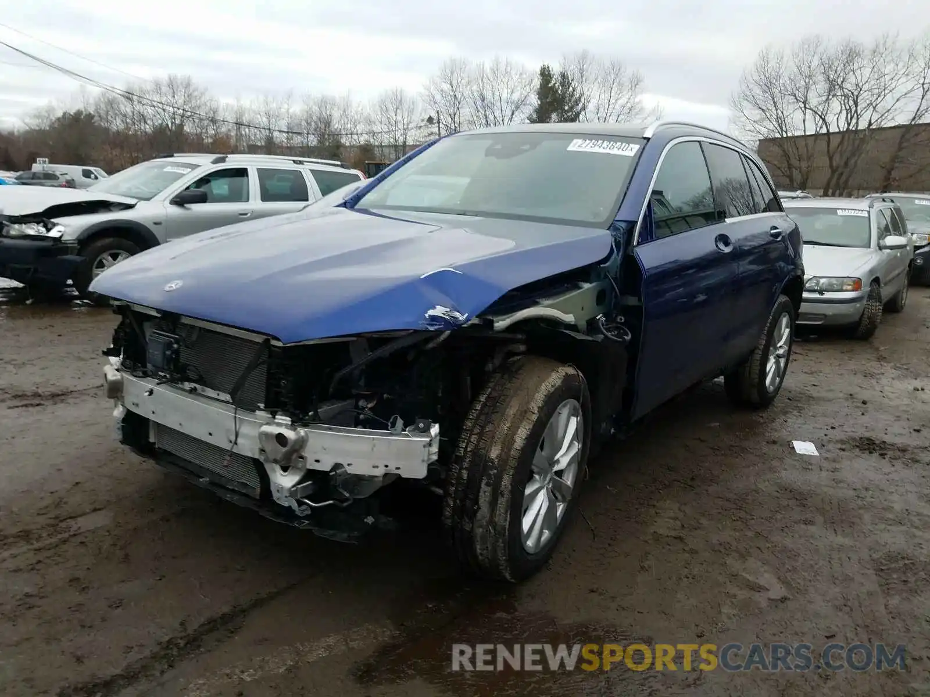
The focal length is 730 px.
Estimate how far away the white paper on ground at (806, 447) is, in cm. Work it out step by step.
Edge pixels: (792, 446), (817, 449)
Real size: about 16.6 cm
Apparent size = sqrt((817 - 792)^2 + (449 - 446)^2) = 25 px
Distance = focal length * real size / apparent size = 730 * 16.6 / 25 = 484.7 cm
